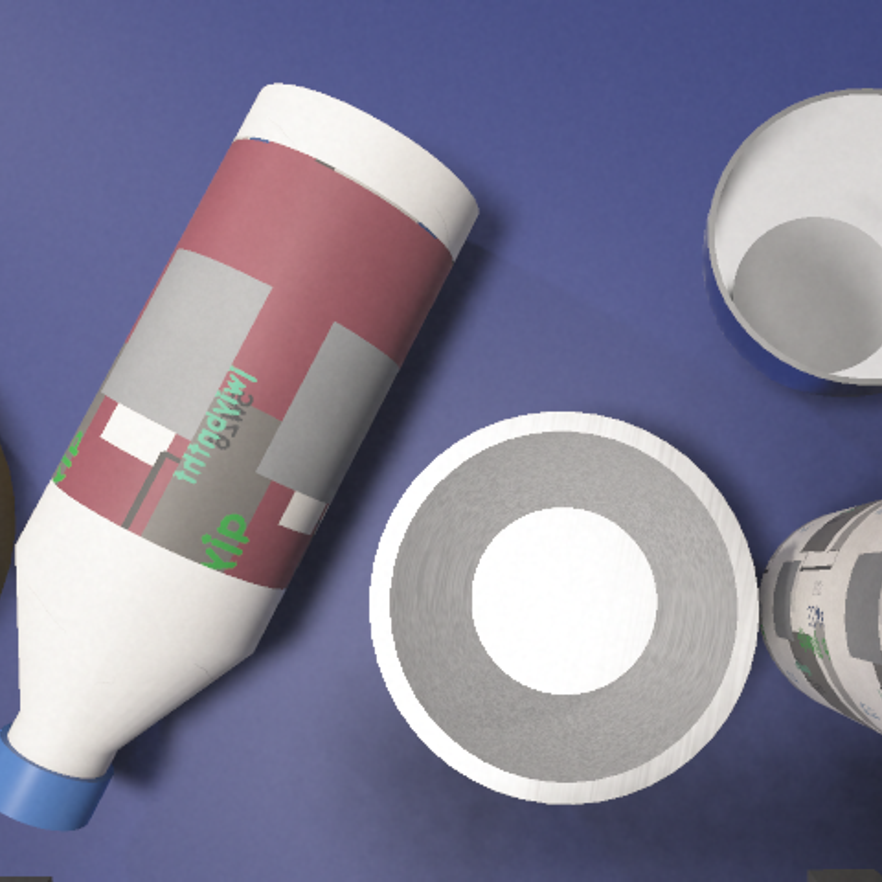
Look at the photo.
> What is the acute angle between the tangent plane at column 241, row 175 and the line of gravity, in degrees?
About 61°.
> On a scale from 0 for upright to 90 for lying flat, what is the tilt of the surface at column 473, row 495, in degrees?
About 22°.
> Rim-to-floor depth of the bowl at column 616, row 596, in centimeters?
About 4 centimetres.
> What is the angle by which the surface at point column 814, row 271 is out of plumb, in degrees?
About 90°.
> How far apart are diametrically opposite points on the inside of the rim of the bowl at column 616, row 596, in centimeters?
About 8 centimetres.
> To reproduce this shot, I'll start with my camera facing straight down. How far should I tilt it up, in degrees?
About 11°.
